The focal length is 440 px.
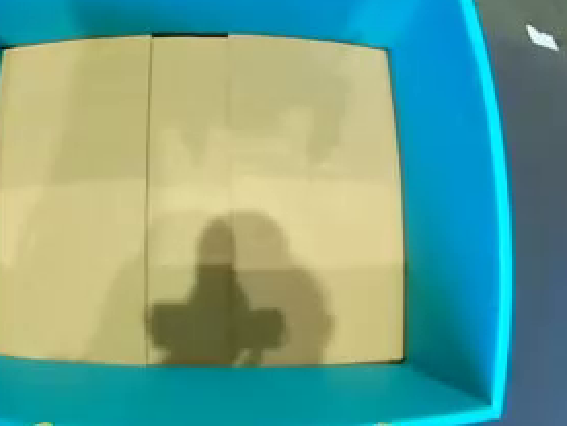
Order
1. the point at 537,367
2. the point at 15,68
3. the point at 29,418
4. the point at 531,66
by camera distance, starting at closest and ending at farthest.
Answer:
the point at 29,418, the point at 15,68, the point at 537,367, the point at 531,66

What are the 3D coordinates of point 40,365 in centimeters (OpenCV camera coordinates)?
(-18.5, 11.4, 28.0)

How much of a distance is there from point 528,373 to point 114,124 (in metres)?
0.46

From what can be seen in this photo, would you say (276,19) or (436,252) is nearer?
(436,252)

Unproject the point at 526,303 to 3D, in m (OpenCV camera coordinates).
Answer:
(0.247, 0.081, 0.380)

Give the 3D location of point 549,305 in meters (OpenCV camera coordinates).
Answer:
(0.281, 0.084, 0.385)

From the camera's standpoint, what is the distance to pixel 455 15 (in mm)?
256

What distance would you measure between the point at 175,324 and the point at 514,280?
31.8cm

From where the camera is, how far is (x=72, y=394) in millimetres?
227

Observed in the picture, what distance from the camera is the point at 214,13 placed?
12.78 inches

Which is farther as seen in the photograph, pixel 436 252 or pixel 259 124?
pixel 259 124

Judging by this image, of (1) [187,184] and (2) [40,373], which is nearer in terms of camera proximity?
(2) [40,373]

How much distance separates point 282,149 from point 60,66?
0.679ft

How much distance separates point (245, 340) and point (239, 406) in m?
0.10

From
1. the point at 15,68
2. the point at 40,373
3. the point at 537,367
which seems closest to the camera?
the point at 40,373

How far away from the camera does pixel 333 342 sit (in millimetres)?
340

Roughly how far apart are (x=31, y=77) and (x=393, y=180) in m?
0.33

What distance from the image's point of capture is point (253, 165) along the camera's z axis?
34.7 cm

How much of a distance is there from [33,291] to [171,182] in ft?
0.47

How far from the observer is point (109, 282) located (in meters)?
0.32

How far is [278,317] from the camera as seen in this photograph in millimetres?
335

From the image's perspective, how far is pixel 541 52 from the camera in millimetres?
423

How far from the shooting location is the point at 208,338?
32.5 cm
